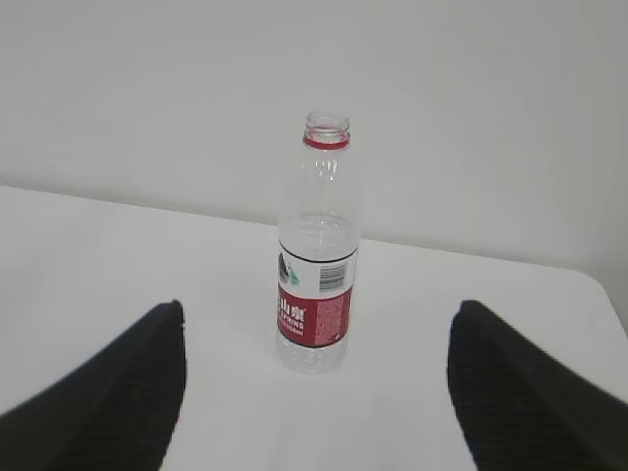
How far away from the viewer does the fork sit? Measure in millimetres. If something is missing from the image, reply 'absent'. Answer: absent
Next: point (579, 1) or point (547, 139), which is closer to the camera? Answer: The closer one is point (579, 1).
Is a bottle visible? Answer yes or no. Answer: Yes.
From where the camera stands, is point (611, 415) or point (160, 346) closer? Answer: Point (611, 415), by the look of it.
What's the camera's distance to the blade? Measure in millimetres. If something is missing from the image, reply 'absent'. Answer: absent
